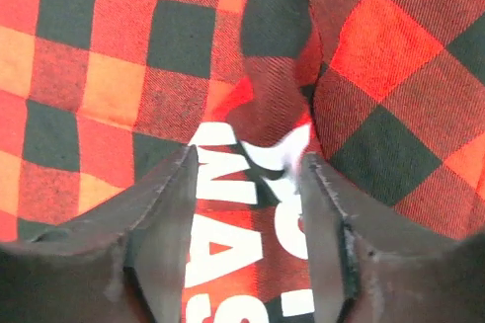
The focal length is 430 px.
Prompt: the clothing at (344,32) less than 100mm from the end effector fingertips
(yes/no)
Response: Yes

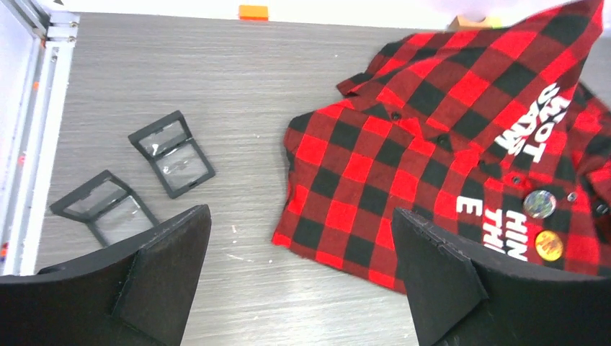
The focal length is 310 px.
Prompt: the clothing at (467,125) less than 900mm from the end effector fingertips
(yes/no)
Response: Yes

